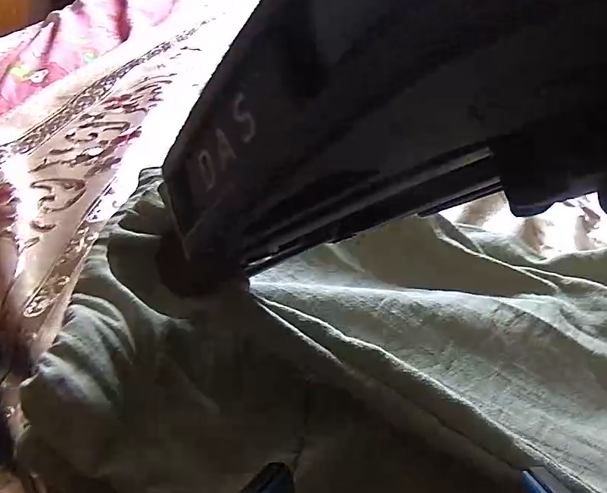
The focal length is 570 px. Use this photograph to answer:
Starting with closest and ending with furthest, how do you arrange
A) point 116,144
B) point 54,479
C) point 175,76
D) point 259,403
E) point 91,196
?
point 54,479 < point 259,403 < point 91,196 < point 116,144 < point 175,76

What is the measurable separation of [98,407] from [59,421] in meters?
0.01

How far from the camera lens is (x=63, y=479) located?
153 mm

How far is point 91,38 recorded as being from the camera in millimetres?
631

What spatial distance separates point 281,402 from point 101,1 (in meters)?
0.85

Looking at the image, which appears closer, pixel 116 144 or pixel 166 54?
pixel 116 144

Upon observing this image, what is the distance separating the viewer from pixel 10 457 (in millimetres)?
178

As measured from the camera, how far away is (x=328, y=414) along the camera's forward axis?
181mm

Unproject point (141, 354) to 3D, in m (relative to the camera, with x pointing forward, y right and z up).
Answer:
(0.179, -0.055, -0.034)

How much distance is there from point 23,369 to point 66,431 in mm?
74

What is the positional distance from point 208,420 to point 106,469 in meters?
0.04

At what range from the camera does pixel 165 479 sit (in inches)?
5.94

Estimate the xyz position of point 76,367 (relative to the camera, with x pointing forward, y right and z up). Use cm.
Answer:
(15.6, -6.9, -3.3)

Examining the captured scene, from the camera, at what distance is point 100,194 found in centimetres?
30.4

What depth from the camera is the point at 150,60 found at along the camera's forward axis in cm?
53.8

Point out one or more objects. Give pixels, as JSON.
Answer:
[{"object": "loose cloth", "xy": [478, 366]}]

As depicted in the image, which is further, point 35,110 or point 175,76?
point 175,76

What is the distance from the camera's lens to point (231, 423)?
179 mm
